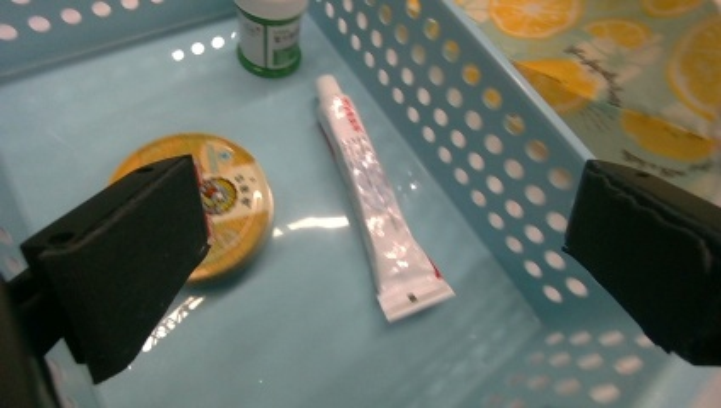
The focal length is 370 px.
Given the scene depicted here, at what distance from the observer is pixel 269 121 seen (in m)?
0.214

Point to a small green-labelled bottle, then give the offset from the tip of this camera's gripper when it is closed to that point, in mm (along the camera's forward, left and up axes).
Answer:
[271, 33], offset (90, 53, 87)

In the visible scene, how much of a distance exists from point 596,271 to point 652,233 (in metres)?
0.017

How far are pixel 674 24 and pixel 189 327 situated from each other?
0.925 feet

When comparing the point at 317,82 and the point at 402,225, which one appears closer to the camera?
the point at 402,225

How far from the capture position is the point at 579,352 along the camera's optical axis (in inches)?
5.79

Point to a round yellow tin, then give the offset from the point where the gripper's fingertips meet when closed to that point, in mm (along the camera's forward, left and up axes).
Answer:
(233,204), offset (58, 62, -5)

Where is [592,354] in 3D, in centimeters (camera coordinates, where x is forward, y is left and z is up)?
(13.9, -8.8, -5.7)

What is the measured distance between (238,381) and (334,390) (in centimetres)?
4.2

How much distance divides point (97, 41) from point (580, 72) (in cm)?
26.9

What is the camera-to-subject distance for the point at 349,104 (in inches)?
8.08

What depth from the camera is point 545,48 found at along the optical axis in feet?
0.681

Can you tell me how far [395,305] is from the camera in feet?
0.568

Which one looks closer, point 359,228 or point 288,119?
point 359,228

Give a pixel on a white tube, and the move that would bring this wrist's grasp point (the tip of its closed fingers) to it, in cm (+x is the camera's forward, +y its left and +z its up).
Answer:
[374, 211], offset (7.7, -0.3, -0.8)

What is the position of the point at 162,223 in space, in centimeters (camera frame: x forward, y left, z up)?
(7.0, 3.8, -0.4)

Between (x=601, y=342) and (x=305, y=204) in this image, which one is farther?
(x=305, y=204)

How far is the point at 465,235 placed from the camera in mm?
207

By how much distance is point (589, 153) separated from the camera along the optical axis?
14.2 cm

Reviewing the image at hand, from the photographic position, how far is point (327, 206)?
0.199 metres
